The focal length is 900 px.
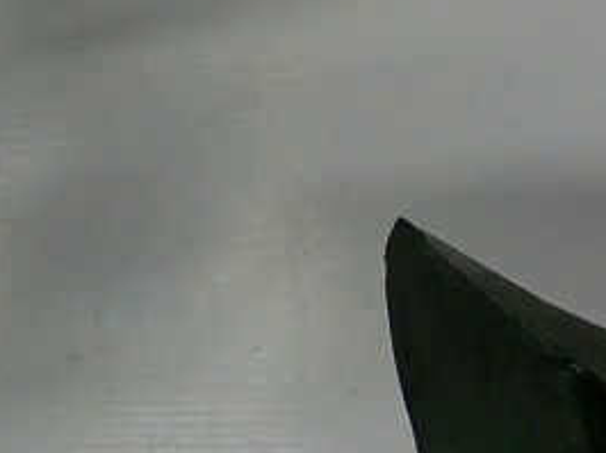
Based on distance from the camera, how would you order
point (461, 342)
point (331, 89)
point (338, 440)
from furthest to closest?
point (331, 89) → point (338, 440) → point (461, 342)

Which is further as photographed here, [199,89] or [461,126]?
[199,89]

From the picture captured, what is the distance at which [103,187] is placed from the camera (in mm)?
303

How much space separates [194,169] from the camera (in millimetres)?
296

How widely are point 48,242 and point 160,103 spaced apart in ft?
0.203

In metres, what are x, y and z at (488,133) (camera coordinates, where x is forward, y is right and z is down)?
(0.276, 0.054, -0.028)

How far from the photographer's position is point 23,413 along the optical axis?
29.3 cm

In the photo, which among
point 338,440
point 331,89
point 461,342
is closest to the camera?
point 461,342

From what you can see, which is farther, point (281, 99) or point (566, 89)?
point (281, 99)

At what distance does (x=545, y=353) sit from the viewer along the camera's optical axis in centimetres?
9.7

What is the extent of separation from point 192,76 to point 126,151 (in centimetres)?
3.4

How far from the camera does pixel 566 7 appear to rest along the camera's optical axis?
0.278 metres

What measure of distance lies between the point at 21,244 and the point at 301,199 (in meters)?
0.101

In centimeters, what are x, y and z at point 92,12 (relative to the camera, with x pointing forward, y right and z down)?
(31.8, -7.7, -7.9)

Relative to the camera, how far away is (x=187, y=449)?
0.912 ft

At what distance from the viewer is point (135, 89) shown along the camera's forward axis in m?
0.307

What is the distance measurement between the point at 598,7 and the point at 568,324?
19.3 cm

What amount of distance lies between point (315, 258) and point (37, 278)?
0.318 feet

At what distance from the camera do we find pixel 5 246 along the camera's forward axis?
12.08 inches

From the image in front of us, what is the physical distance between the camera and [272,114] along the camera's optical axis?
0.293 m

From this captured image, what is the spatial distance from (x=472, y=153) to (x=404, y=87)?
0.097ft

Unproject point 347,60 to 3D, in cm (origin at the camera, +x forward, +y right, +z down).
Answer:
(29.1, 1.4, -5.4)

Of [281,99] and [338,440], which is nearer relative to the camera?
[338,440]
